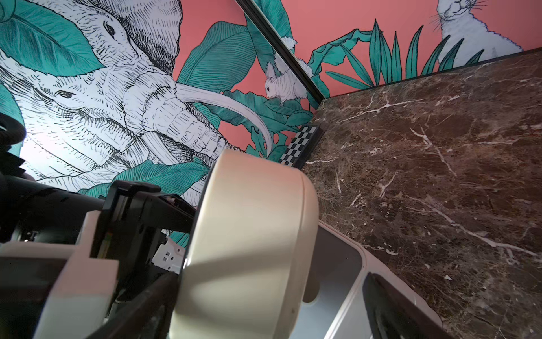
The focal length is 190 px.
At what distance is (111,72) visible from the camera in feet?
1.952

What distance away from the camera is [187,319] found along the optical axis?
0.089 metres

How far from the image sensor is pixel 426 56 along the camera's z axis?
512mm

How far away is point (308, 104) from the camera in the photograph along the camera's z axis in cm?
93.3

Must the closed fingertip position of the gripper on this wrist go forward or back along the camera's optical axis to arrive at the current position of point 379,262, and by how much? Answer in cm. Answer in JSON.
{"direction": "forward", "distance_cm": 9.3}

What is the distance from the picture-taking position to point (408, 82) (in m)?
0.562

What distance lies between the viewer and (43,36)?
1.709 ft

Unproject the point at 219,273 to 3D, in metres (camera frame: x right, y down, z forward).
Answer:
(-0.023, 0.044, 0.090)

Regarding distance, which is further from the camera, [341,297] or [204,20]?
[204,20]

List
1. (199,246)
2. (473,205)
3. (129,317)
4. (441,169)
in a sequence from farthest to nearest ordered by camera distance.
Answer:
(441,169) → (473,205) → (199,246) → (129,317)

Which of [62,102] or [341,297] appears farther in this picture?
[62,102]

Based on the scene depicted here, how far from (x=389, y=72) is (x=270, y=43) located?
0.476 metres

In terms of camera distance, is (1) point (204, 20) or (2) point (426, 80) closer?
(2) point (426, 80)

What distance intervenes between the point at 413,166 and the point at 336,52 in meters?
0.470

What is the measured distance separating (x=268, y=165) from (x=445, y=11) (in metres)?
0.594

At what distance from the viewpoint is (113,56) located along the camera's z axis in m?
0.591

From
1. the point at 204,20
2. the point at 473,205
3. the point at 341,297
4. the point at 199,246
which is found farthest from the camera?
the point at 204,20

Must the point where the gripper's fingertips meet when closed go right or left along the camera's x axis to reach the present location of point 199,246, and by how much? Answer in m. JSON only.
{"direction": "left", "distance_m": 0.034}

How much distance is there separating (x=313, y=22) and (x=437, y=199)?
618 mm

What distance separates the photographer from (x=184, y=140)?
0.720 meters

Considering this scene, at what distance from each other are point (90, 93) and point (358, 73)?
0.885 meters

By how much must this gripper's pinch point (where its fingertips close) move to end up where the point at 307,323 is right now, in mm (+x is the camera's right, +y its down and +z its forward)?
(37, 81, 85)

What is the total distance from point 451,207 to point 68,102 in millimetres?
985

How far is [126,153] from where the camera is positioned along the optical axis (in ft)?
2.132

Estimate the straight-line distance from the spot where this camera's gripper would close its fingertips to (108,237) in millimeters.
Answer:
121

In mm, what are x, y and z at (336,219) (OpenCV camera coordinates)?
(180, 112, 505)

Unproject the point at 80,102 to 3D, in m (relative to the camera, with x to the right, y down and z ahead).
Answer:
(-0.570, -0.205, 0.576)
